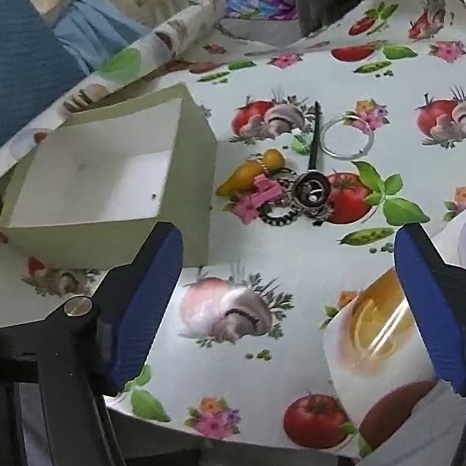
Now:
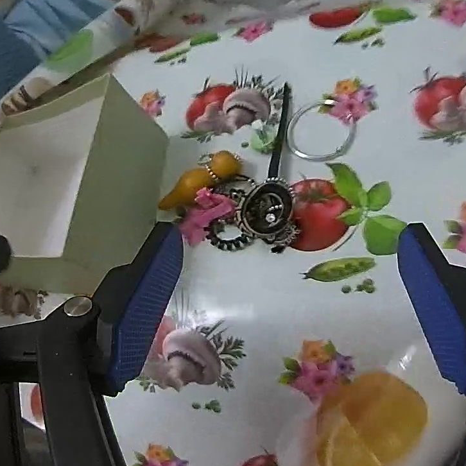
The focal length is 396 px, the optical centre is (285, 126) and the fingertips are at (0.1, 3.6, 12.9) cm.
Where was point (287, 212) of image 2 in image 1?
[326, 193]
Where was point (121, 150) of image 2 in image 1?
[191, 144]
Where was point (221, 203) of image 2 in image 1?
[273, 187]
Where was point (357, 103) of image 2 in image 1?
[373, 118]
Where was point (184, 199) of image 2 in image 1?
[238, 187]
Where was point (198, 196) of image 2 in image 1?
[256, 180]
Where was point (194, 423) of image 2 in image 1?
[247, 372]
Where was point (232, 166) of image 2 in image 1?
[279, 161]
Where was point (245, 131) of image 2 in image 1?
[285, 137]
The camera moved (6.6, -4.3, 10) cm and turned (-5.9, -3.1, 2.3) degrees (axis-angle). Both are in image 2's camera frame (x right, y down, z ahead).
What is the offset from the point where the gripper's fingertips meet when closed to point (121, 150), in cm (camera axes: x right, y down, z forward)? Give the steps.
Match in image 1: (191, 144)
Lens distortion: too large to triangulate
Depth by eye ≈ 32.8 cm
Right of the camera ≈ -14.5 cm
Down from the camera ≈ 2.2 cm
Offset = (right, down, depth) − fingertips = (-14.5, 2.2, 32.8) − (0.1, 3.6, 12.9) = (-14.6, -1.4, 19.9) cm
Between the fingers? no
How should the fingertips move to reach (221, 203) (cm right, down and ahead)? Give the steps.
Match in image 1: (273, 187)
Lens distortion: small
Corrected for the turn = (273, 187) rotated by (5.9, 3.1, -2.3) degrees = (296, 146)
Disparity in x = 296 − 221 = 75 px
Pixels from centre = 296 − 285 = 11 px
Depth = (focal length × move right − pixels from centre × move ahead) ÷ disparity = (396 × 6.6 − 11 × 10) ÷ 75 = (2613.6 − 110) ÷ 75 = 2503.6 ÷ 75 = 33.4 cm
Right of the camera ≈ -5.5 cm
Down from the camera ≈ 6.6 cm
Offset = (right, down, depth) − fingertips = (-5.5, 6.6, 33.4) − (0.1, 3.6, 12.9) = (-5.6, 3.0, 20.5) cm
Between the fingers? no
